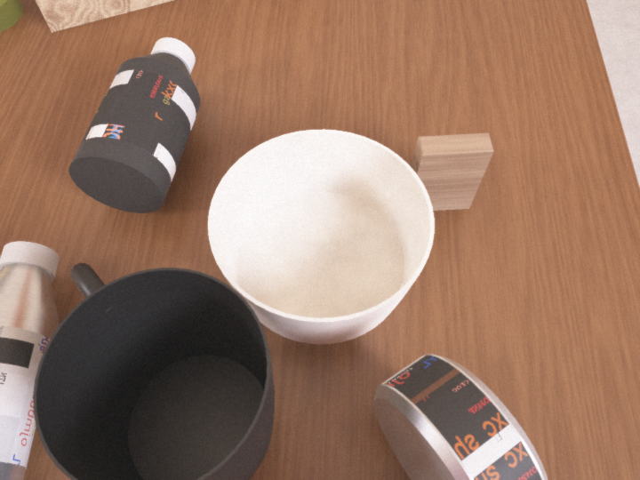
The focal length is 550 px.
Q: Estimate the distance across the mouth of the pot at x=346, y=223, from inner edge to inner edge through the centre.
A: 0.120 metres
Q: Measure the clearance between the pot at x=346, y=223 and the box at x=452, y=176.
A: 0.007 metres
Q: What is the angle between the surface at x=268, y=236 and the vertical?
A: 90°
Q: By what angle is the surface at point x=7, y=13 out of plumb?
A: 0°
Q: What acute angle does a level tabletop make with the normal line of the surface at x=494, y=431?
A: 87°
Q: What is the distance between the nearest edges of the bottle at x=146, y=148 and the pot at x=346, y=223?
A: 0.044 metres
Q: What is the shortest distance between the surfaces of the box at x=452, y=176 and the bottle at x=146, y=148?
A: 0.149 metres
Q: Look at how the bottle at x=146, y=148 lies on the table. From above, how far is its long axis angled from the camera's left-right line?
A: 80°
